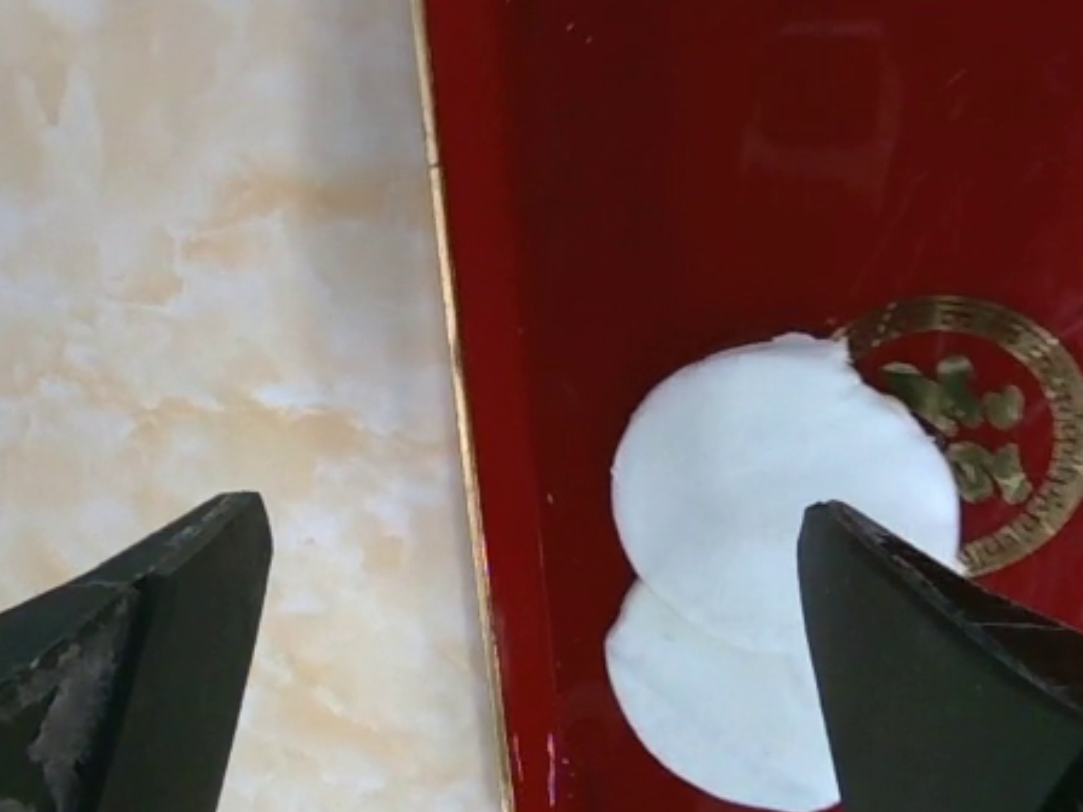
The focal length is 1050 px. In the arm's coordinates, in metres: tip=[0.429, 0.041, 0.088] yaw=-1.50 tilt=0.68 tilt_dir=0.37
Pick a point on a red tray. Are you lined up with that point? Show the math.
Red tray: pixel (895, 78)
Where the gripper would land if it went straight down: (600, 420)
Error right in the image ≈ 0.051 m
Error up in the image ≈ 0.066 m
Image right, in the arm's axes = (cos(yaw), sin(yaw)) = (cos(-1.50), sin(-1.50)) = (0.071, -0.997)
Image up, in the arm's axes = (-sin(yaw), cos(yaw)) = (0.997, 0.071)
Move = error right × image right + error up × image up = 0.051 × (0.071, -0.997) + 0.066 × (0.997, 0.071) = (0.069, -0.046) m
Target = tip + move = (0.429, 0.041) + (0.069, -0.046) = (0.498, -0.005) m
Length of the move = √(0.069² + (-0.046)²) = 0.083 m
Lined up (within 0.02 m)? 0.083 ≥ 0.02, so no
